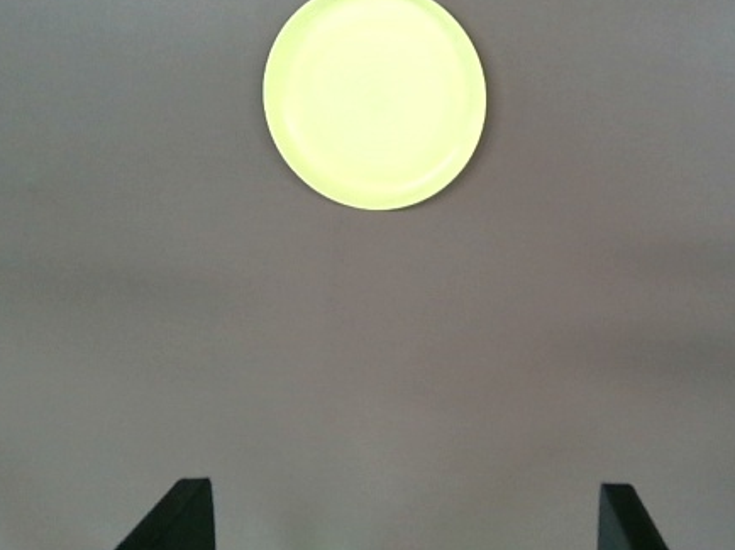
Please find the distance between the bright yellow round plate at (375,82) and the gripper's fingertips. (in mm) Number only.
447
